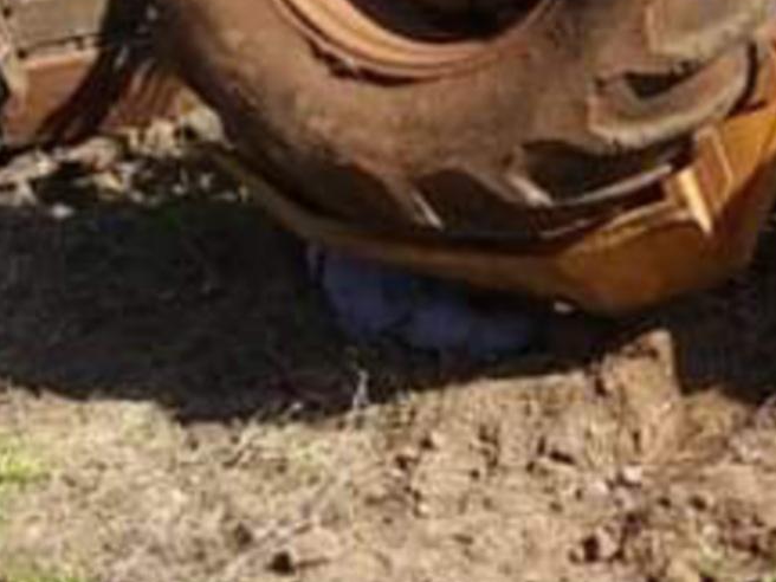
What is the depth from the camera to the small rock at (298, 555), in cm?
380.3
